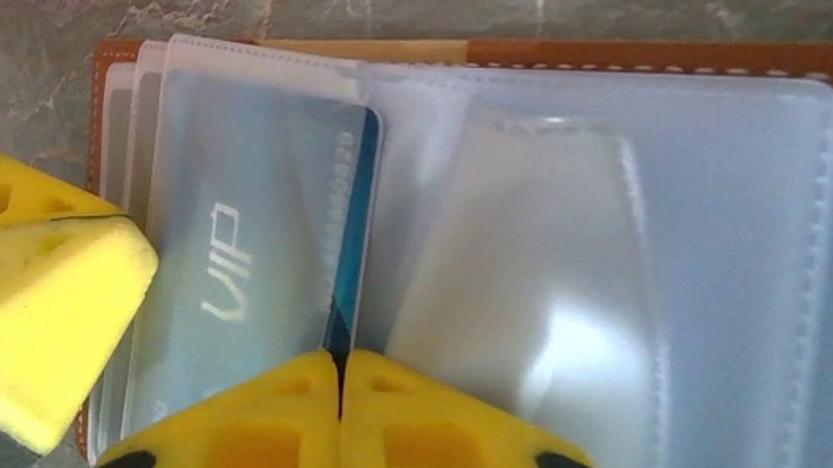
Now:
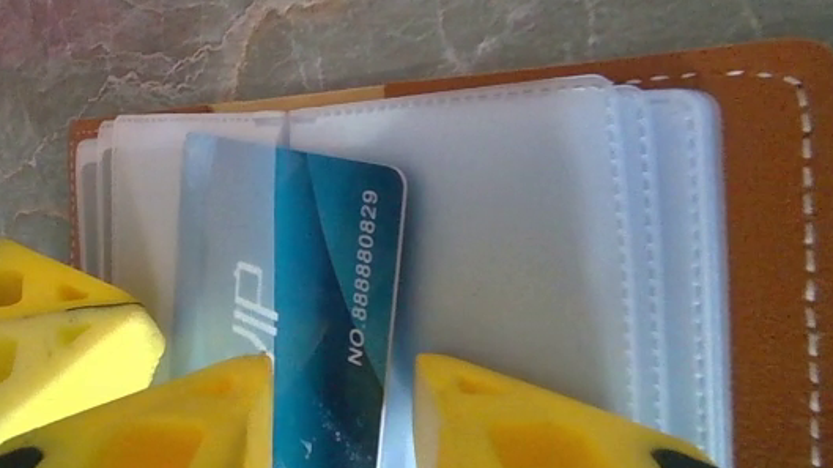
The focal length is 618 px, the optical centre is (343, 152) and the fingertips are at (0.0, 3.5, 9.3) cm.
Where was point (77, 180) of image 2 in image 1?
[104, 107]
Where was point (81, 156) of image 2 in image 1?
[110, 81]
